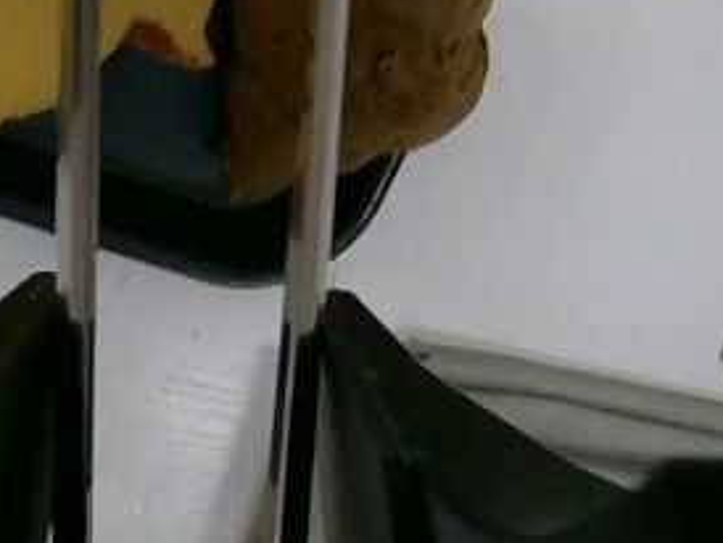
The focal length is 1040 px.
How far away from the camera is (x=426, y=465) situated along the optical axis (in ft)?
0.280

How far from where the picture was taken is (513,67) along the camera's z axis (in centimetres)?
32.0

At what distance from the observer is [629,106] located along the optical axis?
13.46 inches

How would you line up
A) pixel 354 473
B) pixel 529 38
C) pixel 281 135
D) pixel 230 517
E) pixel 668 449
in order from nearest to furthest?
pixel 354 473 < pixel 281 135 < pixel 529 38 < pixel 230 517 < pixel 668 449

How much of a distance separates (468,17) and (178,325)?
0.441 ft

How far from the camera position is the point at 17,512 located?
0.121 metres

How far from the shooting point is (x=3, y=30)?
9.19 inches

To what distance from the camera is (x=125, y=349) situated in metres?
0.309

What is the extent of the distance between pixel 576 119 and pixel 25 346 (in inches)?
9.77

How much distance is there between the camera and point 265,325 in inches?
12.75

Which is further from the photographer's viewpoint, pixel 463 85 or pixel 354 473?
pixel 463 85

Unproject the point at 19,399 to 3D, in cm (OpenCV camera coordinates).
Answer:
(-4.0, 1.5, 12.0)

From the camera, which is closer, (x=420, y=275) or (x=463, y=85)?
(x=463, y=85)

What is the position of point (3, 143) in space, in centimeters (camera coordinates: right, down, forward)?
(-9.4, -3.4, 26.4)

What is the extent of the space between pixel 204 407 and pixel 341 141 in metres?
0.116

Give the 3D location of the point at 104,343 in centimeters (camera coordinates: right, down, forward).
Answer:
(-7.7, 2.2, 30.6)

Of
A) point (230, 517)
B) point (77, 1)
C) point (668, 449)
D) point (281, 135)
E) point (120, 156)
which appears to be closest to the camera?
point (77, 1)

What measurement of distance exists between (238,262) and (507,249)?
100mm

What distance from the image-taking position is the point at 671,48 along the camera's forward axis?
0.339 meters

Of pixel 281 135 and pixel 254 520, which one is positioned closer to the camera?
pixel 281 135

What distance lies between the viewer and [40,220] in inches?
10.23

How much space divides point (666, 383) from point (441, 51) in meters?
0.207

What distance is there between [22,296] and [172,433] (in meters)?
0.202
